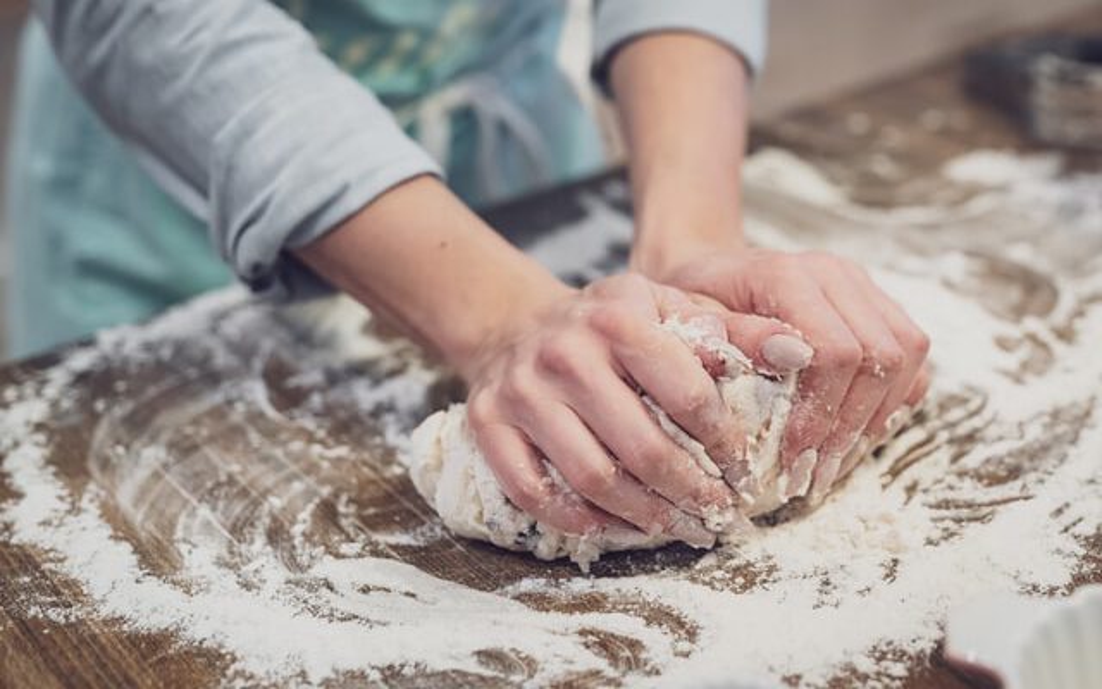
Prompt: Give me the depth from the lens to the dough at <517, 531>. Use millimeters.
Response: Roughly 884 millimeters.

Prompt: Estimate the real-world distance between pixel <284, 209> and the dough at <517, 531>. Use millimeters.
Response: Roughly 201 millimeters.

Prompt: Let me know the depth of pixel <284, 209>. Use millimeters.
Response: Roughly 957 millimeters.

